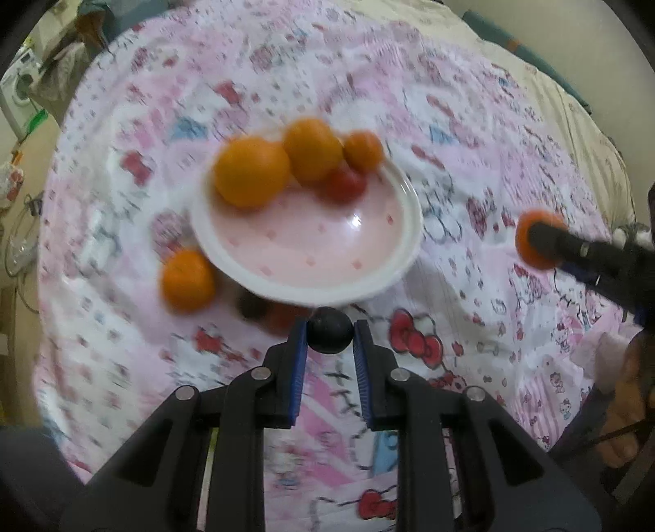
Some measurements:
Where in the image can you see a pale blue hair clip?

Not in this picture

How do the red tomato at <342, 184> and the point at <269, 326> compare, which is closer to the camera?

The point at <269, 326>

